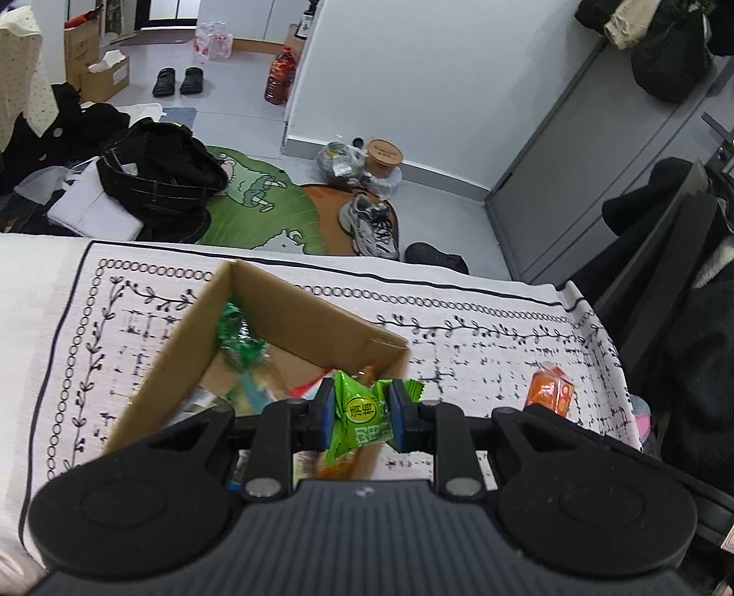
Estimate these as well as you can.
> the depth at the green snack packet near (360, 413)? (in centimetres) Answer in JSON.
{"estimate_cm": 13.6}
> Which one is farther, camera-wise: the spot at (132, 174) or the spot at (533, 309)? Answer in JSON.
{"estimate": "spot at (132, 174)"}
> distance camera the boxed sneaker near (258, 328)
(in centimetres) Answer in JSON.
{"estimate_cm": null}
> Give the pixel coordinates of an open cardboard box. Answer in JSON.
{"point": [294, 317]}
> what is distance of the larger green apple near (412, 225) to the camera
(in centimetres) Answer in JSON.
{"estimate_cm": null}
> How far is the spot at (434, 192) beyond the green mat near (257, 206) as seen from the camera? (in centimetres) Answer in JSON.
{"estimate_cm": 37.5}
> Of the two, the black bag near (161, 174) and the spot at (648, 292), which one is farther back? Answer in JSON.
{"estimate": "black bag near (161, 174)"}
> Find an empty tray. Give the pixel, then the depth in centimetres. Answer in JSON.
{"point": null, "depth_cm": null}
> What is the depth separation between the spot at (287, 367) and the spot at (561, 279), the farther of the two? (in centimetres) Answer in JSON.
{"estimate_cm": 72.3}
